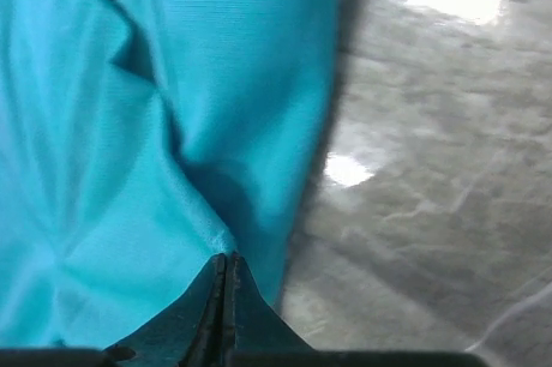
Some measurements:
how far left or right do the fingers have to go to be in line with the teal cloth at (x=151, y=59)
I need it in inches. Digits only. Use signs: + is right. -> -1.2
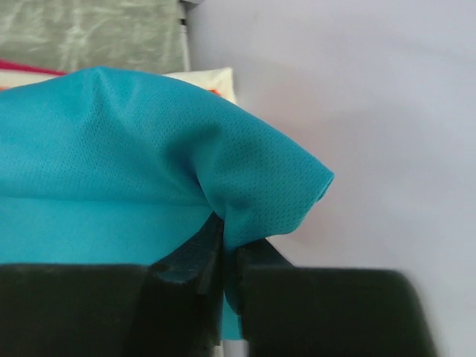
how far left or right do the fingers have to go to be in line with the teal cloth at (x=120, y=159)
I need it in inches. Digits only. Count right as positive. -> -1.9
